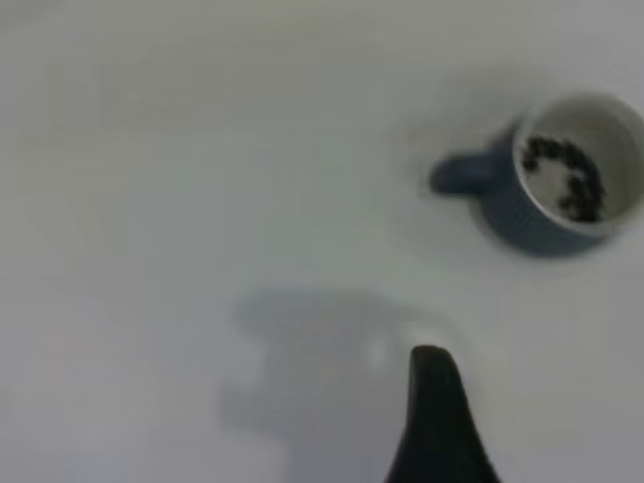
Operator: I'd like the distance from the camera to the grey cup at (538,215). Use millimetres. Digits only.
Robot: 345
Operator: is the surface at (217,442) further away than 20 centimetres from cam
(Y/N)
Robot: Y
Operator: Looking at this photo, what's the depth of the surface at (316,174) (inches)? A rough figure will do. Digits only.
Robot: 18
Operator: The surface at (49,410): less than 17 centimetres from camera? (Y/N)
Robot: N
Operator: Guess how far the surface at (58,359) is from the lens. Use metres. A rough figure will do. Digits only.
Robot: 0.44
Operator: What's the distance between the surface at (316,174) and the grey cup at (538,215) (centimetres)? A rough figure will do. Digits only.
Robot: 17
